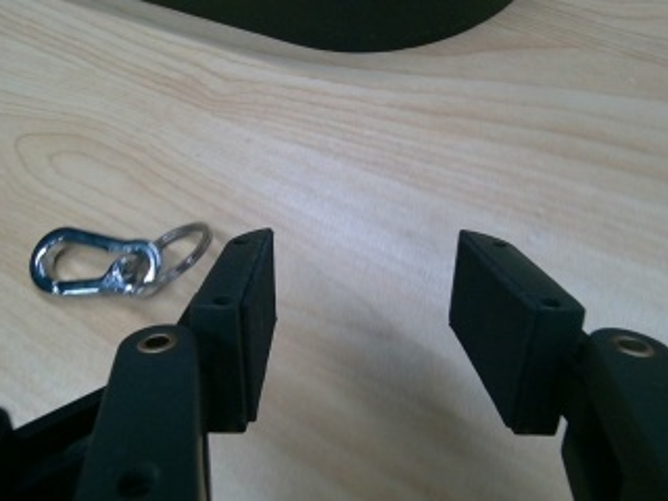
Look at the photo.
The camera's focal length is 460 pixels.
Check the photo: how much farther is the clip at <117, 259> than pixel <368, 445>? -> 2.3 cm.
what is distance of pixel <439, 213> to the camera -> 14.7 cm.
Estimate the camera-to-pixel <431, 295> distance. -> 13.5 cm.
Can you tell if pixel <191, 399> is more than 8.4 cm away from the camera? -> No.
